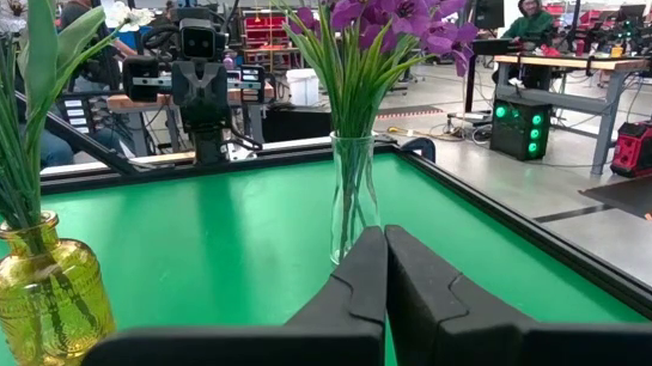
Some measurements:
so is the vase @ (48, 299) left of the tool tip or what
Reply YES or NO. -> YES
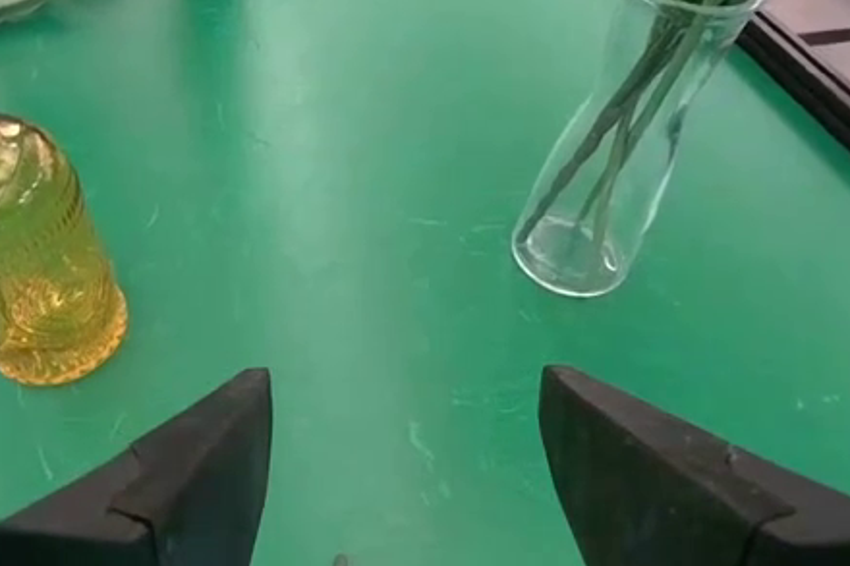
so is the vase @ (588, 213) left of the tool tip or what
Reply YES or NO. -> NO
